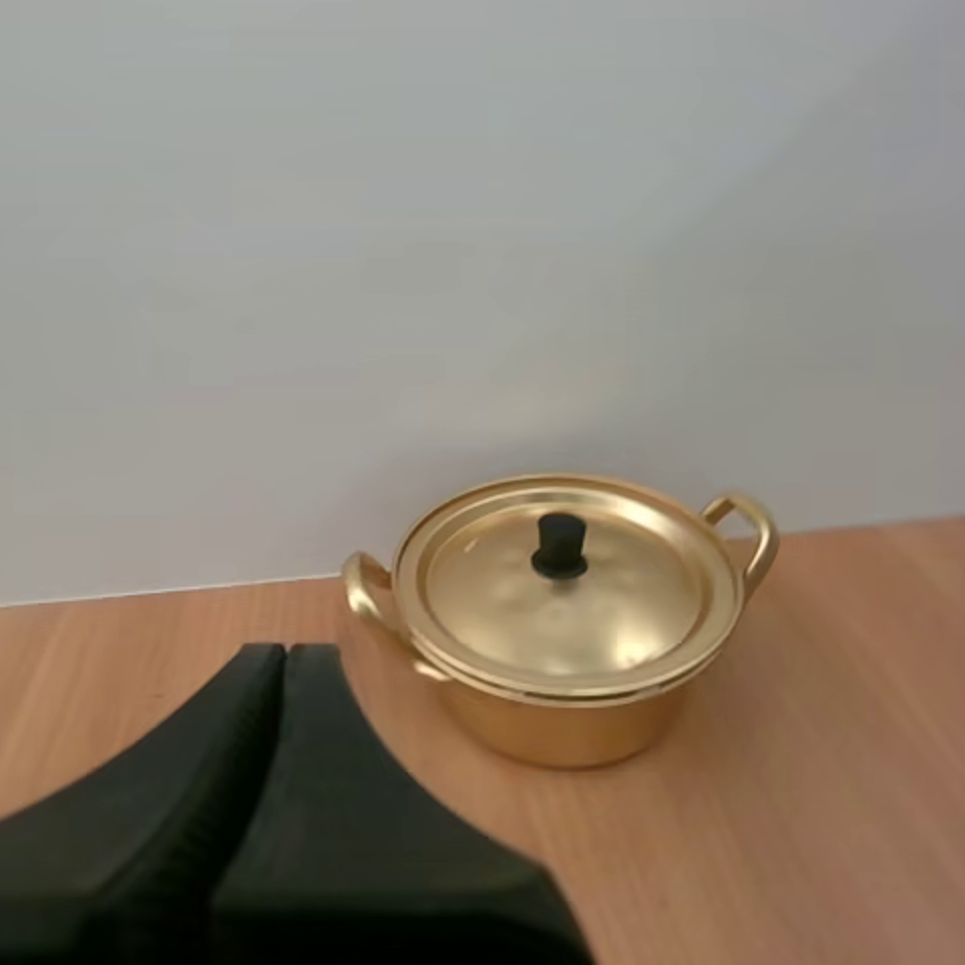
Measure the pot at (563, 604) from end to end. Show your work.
Physical size ≈ 17.3 cm
Edge pixels: (347, 595), (727, 639)
Size in the image = sqrt((727 - 347)^2 + (639 - 595)^2) = 383 px
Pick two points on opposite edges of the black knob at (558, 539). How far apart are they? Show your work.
Physical size ≈ 3.2 cm
Edge pixels: (558, 513), (558, 577)
Size in the image = 577 - 513 = 64 px
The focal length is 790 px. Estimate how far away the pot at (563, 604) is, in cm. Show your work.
Distance = focal length * physical size / size in the image = 790 * 17.3 / 383 = 35.7 cm
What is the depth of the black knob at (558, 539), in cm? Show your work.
Distance = focal length * physical size / size in the image = 790 * 3.2 / 64 = 39.5 cm
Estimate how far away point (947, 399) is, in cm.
47.1
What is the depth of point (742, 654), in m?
0.437
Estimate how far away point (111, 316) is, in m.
0.416
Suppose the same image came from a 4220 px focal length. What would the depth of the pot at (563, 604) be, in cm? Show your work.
Distance = focal length * physical size / size in the image = 4220 * 17.3 / 383 = 190.6 cm
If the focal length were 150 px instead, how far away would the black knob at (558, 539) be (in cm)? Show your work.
Distance = focal length * physical size / size in the image = 150 * 3.2 / 64 = 7.5 cm
